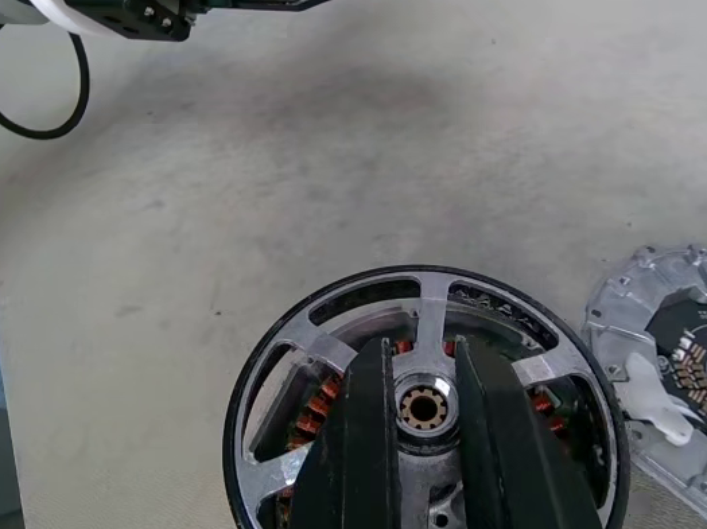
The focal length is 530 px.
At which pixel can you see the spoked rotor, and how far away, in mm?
(426,308), 108 mm

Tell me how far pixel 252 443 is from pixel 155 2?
0.588 ft

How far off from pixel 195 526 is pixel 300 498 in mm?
114

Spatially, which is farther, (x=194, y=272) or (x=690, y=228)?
(x=194, y=272)

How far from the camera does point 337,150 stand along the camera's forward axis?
24.9 centimetres

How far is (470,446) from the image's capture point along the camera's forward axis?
77 mm

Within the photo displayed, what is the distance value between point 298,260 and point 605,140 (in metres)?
0.13

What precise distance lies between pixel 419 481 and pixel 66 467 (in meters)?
0.15

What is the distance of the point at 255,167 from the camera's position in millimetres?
256

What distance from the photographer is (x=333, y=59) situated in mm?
297

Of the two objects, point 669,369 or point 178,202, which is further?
point 178,202

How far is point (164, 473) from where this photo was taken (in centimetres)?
17.2

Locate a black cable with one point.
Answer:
(19, 88)

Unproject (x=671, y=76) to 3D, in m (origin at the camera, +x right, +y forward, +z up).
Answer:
(0.137, 0.226, 0.081)

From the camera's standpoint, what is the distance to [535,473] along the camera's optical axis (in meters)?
0.07

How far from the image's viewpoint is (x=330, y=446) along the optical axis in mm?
71

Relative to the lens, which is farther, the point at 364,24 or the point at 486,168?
the point at 364,24

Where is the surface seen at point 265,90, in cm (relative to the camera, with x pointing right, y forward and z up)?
(-4.8, 29.3, 9.5)

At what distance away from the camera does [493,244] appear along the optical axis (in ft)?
0.64
